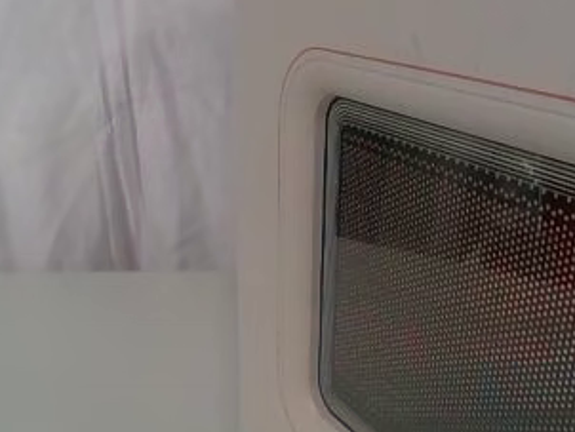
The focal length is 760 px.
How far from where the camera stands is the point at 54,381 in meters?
0.480

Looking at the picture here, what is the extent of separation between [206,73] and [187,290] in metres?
0.190

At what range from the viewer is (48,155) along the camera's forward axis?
26.74 inches

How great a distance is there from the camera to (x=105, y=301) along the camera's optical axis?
0.590 m

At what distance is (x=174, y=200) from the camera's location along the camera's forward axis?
696mm

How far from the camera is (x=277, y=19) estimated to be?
280 mm

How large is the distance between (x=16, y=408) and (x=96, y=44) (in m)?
0.328

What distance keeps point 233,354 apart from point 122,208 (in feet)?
0.794

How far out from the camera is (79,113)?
670mm

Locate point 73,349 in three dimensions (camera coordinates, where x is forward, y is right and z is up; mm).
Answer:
(517, -145, -91)

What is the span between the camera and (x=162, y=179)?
2.264ft

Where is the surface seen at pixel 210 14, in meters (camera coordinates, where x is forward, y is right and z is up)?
(0.651, -0.063, 0.168)

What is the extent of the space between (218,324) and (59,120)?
0.815 ft

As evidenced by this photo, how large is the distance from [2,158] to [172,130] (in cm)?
14.9

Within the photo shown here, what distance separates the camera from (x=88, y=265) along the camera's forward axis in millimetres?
708

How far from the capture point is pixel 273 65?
288 mm

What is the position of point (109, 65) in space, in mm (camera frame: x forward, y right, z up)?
(661, -149, 126)

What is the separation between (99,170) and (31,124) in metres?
0.068
